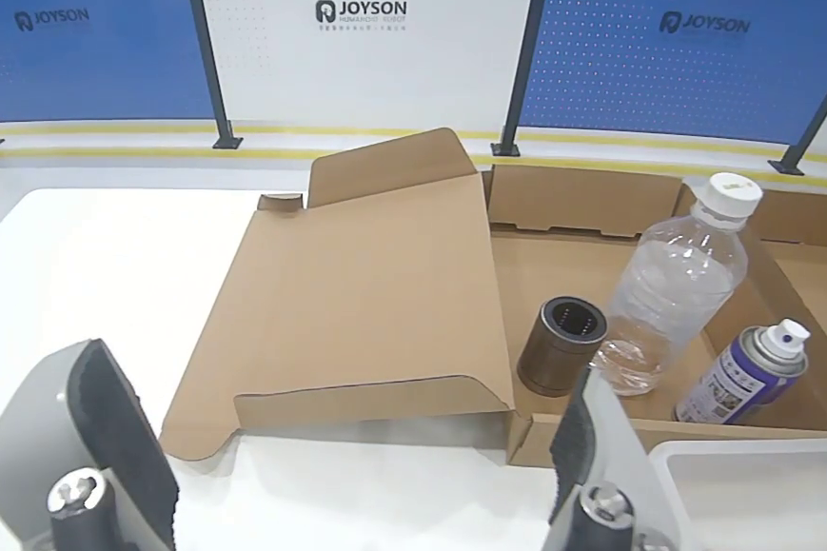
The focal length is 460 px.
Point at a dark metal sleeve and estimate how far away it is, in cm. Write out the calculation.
Pixel: (560, 346)
Edge pixels: (542, 395), (582, 299)
Size in the image = sqrt((582 - 542)^2 + (395 - 299)^2) = 104 px
Actual size: about 8.2 cm
Distance = focal length * actual size / size in the image = 460 * 8.2 / 104 = 36.3 cm
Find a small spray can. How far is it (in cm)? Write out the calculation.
Pixel: (746, 378)
Edge pixels: (720, 353), (770, 402)
Size in the image = sqrt((770 - 720)^2 + (402 - 353)^2) = 70 px
Actual size: about 4.5 cm
Distance = focal length * actual size / size in the image = 460 * 4.5 / 70 = 29.6 cm
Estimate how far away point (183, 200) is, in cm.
58.9
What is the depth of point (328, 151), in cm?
234.3
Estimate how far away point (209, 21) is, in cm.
207.6
